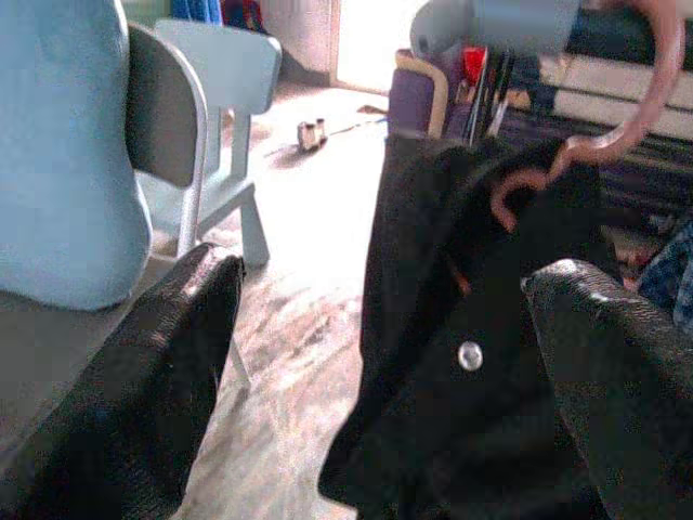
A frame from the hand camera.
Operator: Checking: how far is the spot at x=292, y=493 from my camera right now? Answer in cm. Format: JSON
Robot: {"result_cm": 81.8}
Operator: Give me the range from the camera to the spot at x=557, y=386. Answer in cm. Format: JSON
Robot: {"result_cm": 9.1}
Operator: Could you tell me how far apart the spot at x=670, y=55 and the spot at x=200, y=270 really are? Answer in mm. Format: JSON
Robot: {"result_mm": 184}
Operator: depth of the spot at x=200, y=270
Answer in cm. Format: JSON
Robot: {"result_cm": 8.4}
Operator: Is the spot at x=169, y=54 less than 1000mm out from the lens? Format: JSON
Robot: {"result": true}
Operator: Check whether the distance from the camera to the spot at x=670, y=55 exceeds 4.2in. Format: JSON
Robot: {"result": true}
